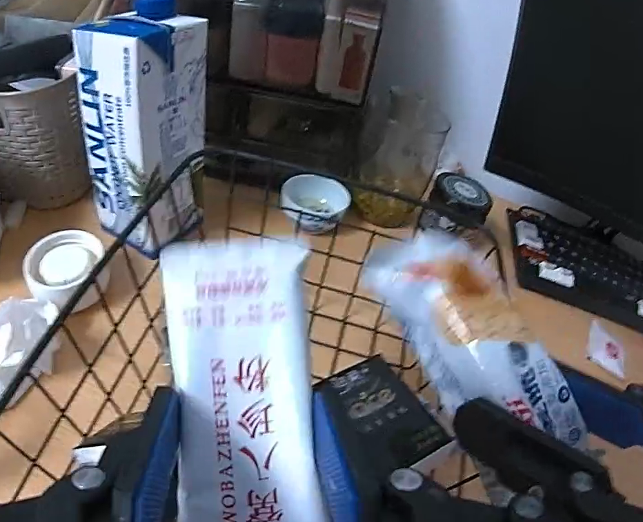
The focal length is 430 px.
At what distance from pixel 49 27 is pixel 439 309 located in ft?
1.52

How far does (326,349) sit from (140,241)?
18.1cm

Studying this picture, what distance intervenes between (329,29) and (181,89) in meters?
0.14

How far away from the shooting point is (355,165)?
413 millimetres

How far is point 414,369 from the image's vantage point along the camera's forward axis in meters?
0.32

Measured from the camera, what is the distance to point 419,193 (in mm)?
434

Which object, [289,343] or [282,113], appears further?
[282,113]

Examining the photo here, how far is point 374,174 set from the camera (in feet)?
1.33

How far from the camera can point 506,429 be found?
10.5cm

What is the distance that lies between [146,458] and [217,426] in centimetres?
3.3

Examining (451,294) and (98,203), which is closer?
(451,294)

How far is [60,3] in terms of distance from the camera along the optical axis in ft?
1.13

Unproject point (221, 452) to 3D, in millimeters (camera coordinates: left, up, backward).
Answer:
(26, -53, -105)

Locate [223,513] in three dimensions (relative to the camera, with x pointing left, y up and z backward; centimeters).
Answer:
(2.4, -6.9, -9.8)

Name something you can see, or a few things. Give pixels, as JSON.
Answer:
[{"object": "wire basket", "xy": [110, 261]}]

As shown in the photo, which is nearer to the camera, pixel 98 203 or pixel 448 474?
pixel 448 474

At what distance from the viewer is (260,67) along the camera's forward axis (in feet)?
1.20

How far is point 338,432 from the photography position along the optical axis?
0.313ft
